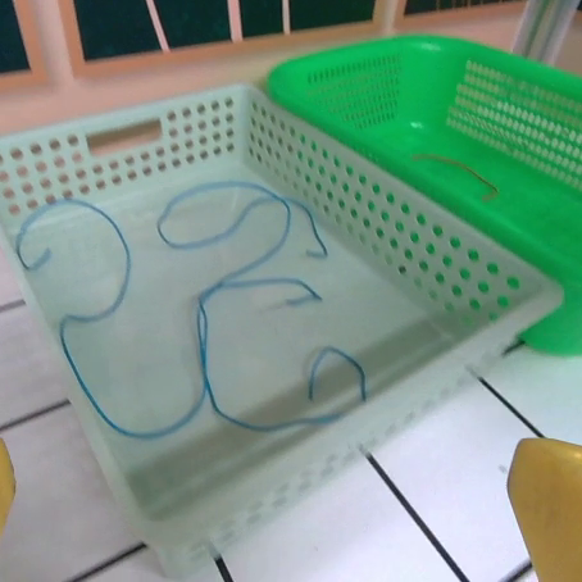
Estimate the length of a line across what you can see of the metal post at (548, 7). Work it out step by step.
Actual size ~ 5.7 cm
Edges: (529, 0), (572, 17)
Apparent size = sqrt((572 - 529)**2 + (17 - 0)**2) = 46 px
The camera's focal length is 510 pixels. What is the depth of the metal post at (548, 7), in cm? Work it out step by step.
Distance = focal length * actual size / apparent size = 510 * 5.7 / 46 = 63.2 cm
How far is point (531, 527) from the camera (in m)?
0.088
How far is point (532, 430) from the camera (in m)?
0.303
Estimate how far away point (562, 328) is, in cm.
31.1
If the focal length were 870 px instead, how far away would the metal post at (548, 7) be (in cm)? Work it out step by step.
Distance = focal length * actual size / apparent size = 870 * 5.7 / 46 = 107.8 cm
